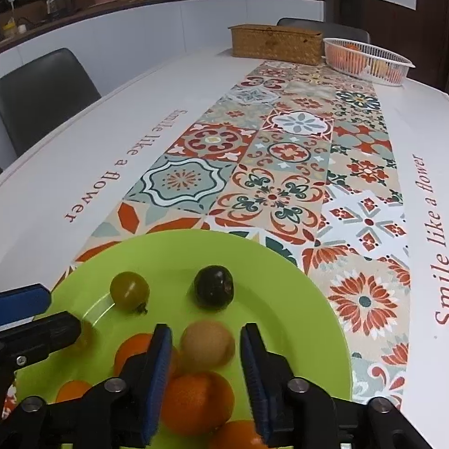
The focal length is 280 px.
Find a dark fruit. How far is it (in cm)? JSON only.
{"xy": [213, 282], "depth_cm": 18.2}
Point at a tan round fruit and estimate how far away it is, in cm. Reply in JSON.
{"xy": [207, 344], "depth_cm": 15.3}
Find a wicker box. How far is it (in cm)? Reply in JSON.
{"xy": [292, 44], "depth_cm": 58.0}
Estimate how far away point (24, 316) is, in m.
0.140
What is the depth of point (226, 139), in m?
0.349
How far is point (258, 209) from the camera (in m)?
0.258
